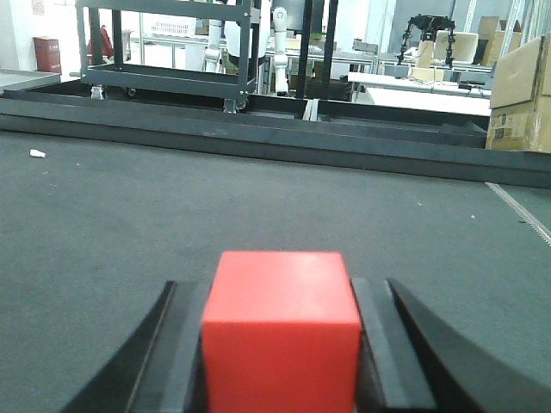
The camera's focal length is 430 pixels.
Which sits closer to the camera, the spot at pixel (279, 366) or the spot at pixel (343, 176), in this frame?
The spot at pixel (279, 366)
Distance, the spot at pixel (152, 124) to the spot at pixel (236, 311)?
98.7 cm
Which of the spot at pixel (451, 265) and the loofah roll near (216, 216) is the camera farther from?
Not in the image
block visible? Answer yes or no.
Yes
